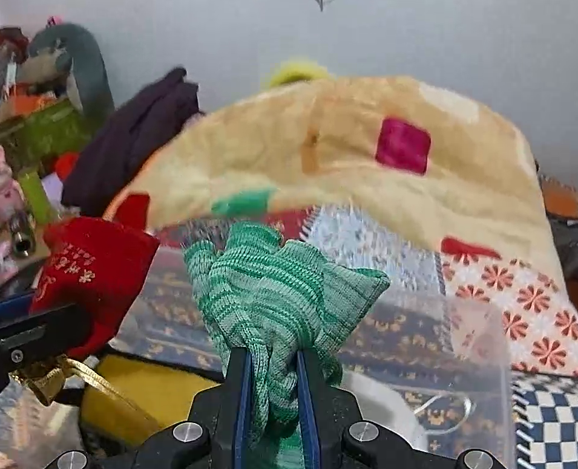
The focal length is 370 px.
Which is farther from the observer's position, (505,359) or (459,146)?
(459,146)

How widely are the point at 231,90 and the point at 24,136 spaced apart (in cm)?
89.0

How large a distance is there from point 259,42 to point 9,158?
3.796 feet

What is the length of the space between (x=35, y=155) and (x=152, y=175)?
3.412ft

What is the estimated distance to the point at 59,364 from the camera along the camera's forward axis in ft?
0.399

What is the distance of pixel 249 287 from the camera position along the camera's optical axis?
128 millimetres

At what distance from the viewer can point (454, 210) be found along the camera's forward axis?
1.613 feet

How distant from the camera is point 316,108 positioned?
0.605 metres

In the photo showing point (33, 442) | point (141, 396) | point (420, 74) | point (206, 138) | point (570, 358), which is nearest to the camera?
point (141, 396)

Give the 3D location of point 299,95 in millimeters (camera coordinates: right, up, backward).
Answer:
(20, 249, -637)

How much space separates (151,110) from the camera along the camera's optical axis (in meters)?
0.786

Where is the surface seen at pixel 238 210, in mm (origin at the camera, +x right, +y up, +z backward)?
(-65, 31, -476)

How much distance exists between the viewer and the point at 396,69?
1246mm

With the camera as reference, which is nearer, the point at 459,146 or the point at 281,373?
the point at 281,373

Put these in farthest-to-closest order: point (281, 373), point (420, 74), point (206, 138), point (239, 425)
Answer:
1. point (420, 74)
2. point (206, 138)
3. point (281, 373)
4. point (239, 425)

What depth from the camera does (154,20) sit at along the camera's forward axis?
4.335 feet

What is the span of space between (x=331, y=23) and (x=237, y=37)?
0.368 m

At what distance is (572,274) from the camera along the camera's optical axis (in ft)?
3.271

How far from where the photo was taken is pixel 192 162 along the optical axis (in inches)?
26.16

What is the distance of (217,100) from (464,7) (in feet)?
3.454

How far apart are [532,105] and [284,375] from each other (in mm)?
1494

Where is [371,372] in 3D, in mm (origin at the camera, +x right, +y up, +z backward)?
(57, -92, -235)

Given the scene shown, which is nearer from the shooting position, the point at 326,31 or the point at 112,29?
the point at 326,31
